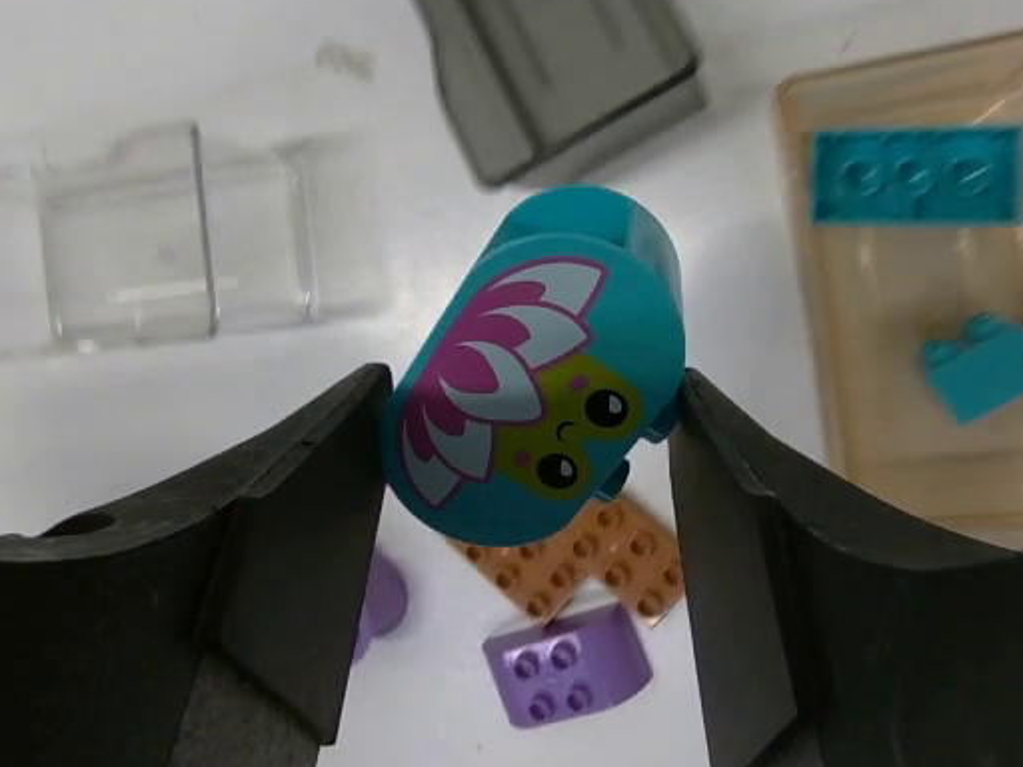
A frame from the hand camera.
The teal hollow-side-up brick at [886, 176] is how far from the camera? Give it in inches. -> 10.1 in.
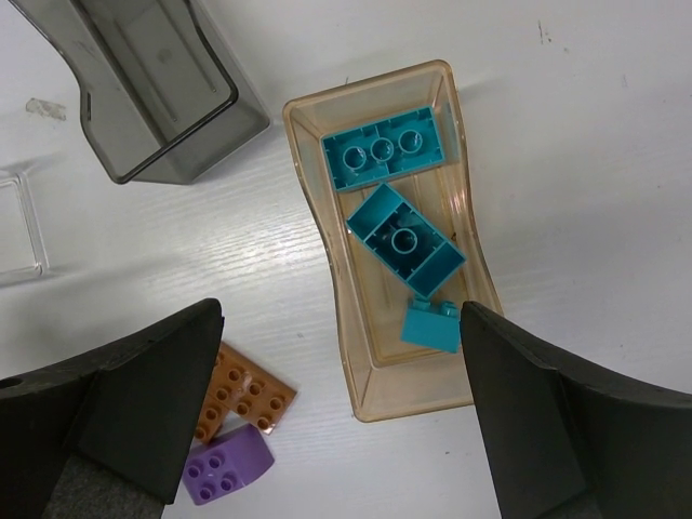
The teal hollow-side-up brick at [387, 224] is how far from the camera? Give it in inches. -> 8.9 in.
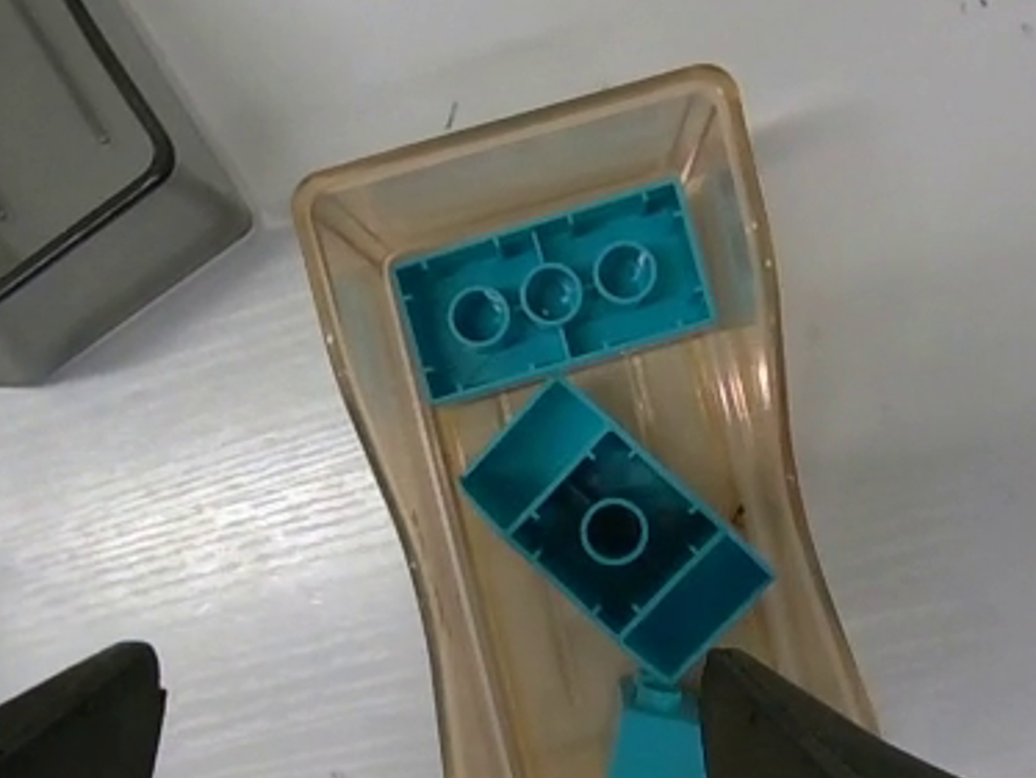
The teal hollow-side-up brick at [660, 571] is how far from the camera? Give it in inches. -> 8.8 in.
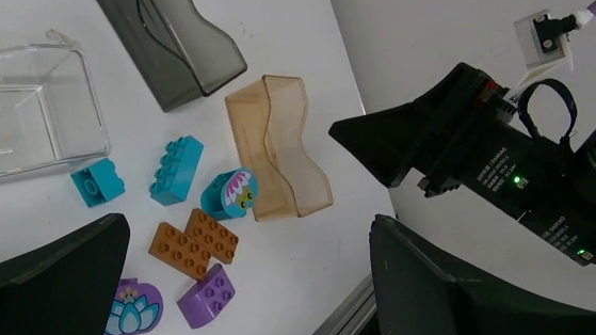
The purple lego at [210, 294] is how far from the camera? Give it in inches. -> 15.4 in.
